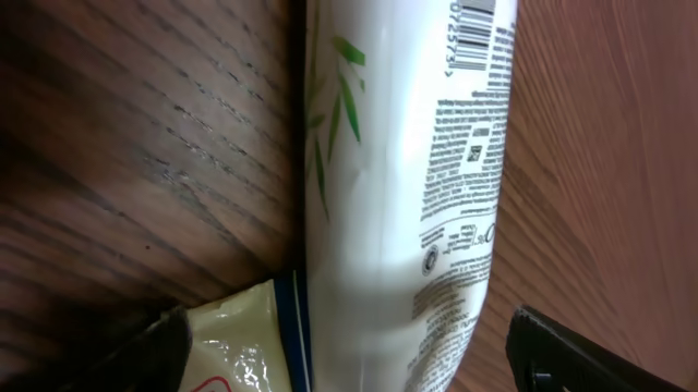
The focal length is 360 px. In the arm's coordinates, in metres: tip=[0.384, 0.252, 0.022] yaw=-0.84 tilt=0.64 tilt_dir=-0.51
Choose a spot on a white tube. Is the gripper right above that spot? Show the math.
White tube: pixel (408, 58)
Spot straight below the gripper: (345, 324)
Error right in the picture ~ 0.003 m
Error up in the picture ~ 0.066 m
Picture right, in the arm's axes = (cos(yaw), sin(yaw)) = (cos(-0.84), sin(-0.84)) = (0.667, -0.745)
Picture up, in the arm's axes = (-sin(yaw), cos(yaw)) = (0.745, 0.667)
Move = error right * picture right + error up * picture up = 0.003 * (0.667, -0.745) + 0.066 * (0.745, 0.667) = (0.051, 0.042) m
Goal = tip + move = (0.384, 0.252) + (0.051, 0.042) = (0.435, 0.294) m
Length of the move = sqrt(0.051**2 + 0.042**2) = 0.066 m
Lined up (within 0.02 m)? 0.066 >= 0.02, so no
